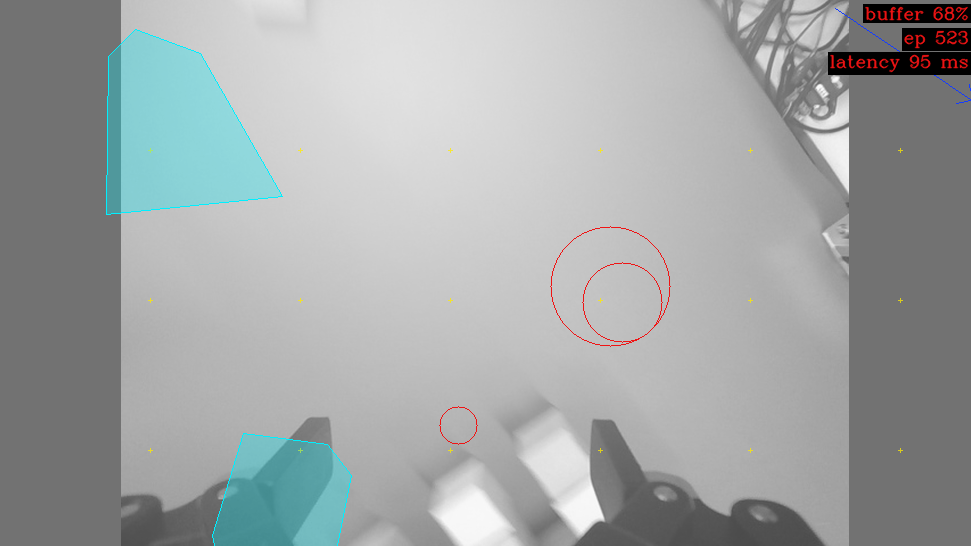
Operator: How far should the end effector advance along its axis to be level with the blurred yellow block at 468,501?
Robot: 12.0 inches
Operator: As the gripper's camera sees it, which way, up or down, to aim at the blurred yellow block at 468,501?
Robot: down
